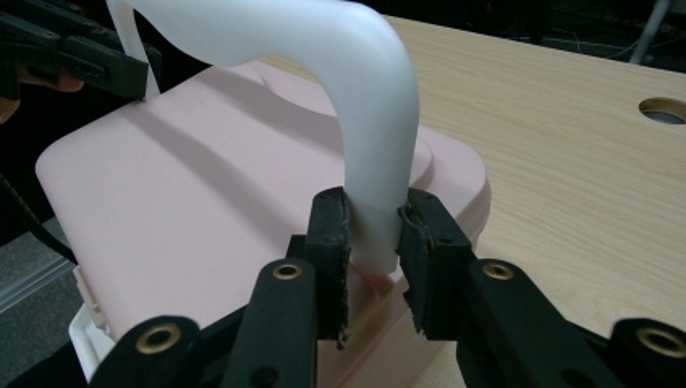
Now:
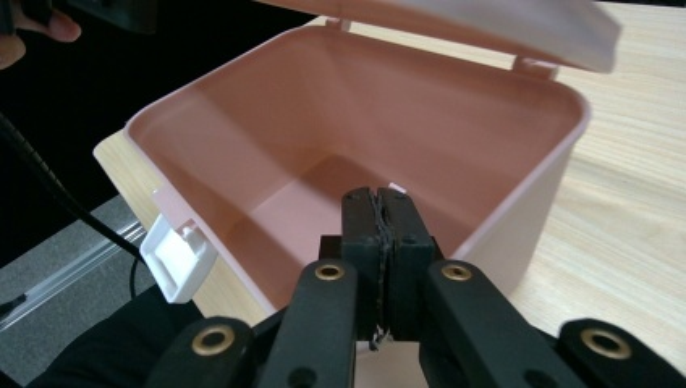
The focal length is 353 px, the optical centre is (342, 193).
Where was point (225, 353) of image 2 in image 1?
on the gripper
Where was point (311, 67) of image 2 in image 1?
hidden
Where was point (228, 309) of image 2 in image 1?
hidden
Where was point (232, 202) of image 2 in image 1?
hidden
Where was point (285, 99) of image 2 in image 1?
hidden
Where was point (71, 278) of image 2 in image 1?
[28, 290]
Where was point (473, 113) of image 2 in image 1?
hidden
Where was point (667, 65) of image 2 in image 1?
[600, 120]
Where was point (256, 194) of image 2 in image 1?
hidden
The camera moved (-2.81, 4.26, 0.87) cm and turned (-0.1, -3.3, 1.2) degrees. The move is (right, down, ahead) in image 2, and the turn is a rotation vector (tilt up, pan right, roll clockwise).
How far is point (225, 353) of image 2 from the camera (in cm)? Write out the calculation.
Match in image 1: it moves with the camera, so can't triangulate
Estimated depth ~ 5.2 cm
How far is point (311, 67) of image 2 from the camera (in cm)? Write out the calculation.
Match in image 1: hidden, so can't triangulate
Estimated depth ~ 28.5 cm
